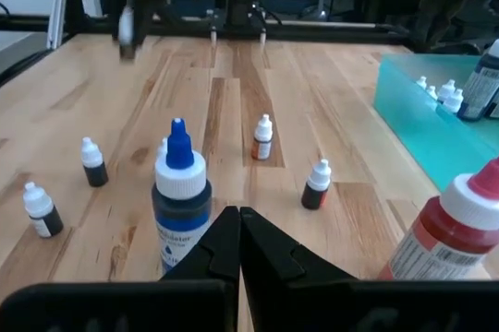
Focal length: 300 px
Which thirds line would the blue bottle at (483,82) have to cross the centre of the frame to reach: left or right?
left

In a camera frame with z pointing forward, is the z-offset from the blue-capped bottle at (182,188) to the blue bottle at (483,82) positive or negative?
positive

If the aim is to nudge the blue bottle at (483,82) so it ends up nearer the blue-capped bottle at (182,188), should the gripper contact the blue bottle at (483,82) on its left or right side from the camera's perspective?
right

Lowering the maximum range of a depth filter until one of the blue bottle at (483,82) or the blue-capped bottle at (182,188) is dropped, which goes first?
the blue bottle

